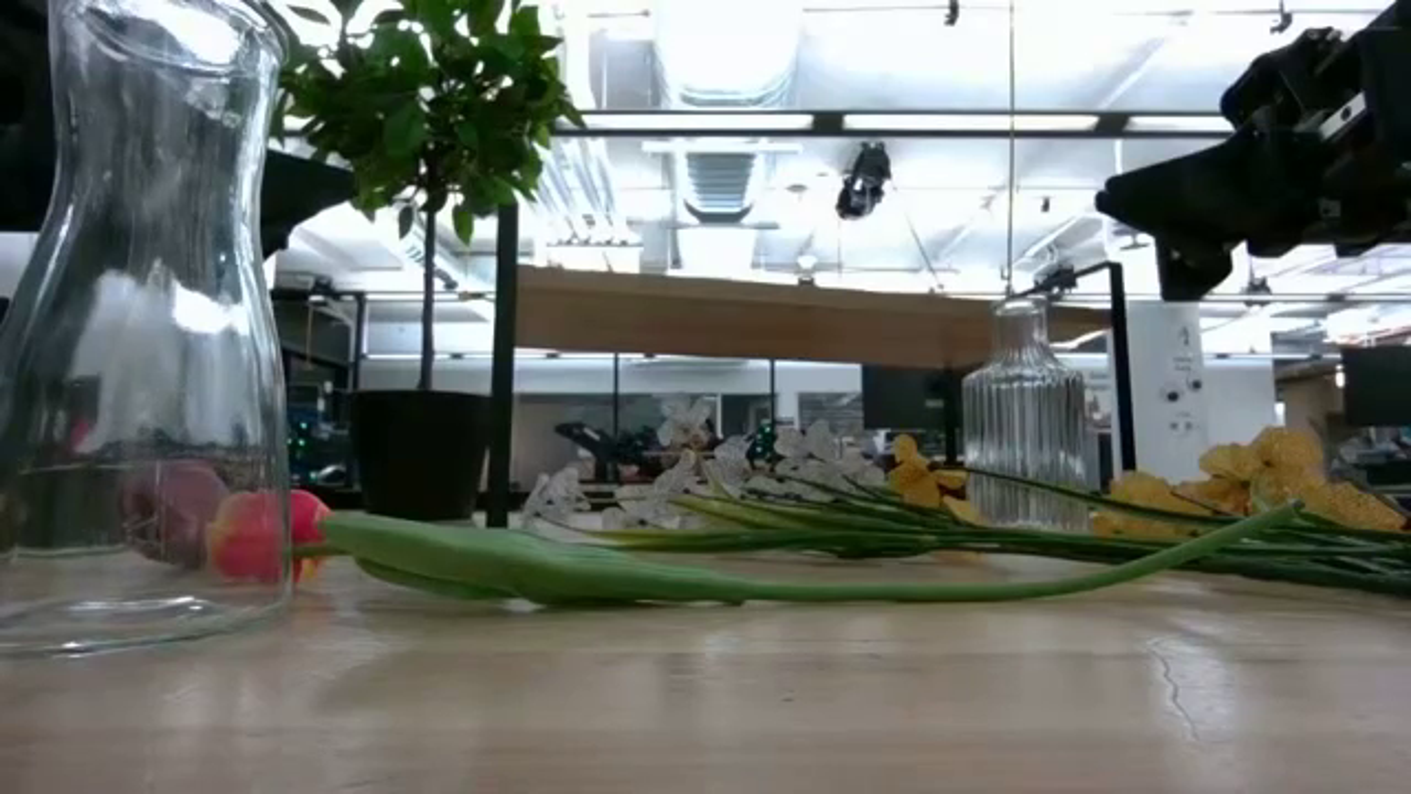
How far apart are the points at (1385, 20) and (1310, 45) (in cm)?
7.2
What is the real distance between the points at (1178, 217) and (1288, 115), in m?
0.077
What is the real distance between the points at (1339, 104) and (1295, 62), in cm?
3.3
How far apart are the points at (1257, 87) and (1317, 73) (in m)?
0.074
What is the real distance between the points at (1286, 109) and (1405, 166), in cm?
6.3
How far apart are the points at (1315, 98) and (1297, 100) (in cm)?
0.8
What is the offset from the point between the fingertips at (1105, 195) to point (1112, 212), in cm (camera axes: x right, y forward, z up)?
0.7, 0.5, -0.9
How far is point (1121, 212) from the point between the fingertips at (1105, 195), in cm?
1.4
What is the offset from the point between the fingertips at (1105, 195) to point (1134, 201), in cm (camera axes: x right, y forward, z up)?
1.0, -1.0, -0.6
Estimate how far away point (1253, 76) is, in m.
0.410
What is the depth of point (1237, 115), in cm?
42.9
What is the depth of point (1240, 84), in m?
0.422
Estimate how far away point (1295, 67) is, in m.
0.389
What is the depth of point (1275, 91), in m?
0.400
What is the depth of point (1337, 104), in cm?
37.7
